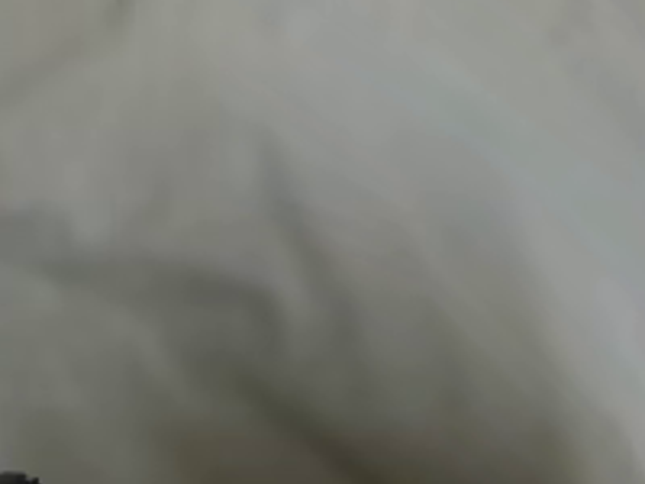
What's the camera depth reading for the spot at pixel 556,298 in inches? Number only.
6.2
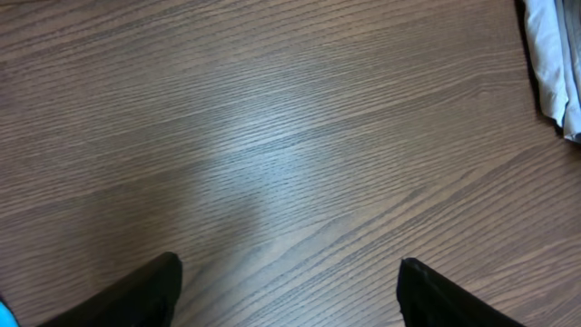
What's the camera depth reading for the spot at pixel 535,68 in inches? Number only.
14.4
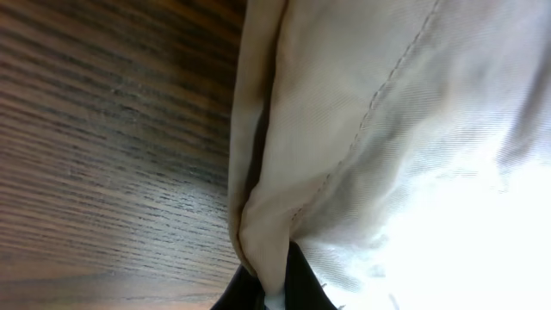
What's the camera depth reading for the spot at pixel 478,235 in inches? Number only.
3.9
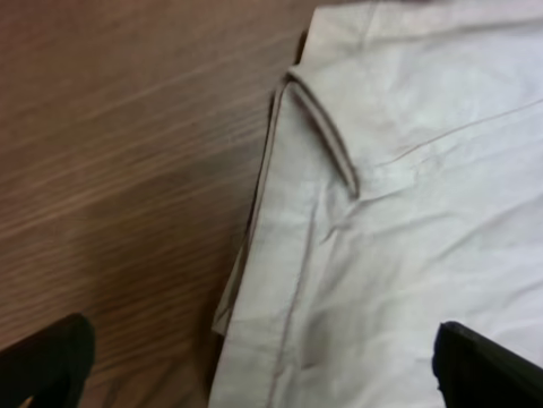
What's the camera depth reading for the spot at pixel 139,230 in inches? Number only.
7.5
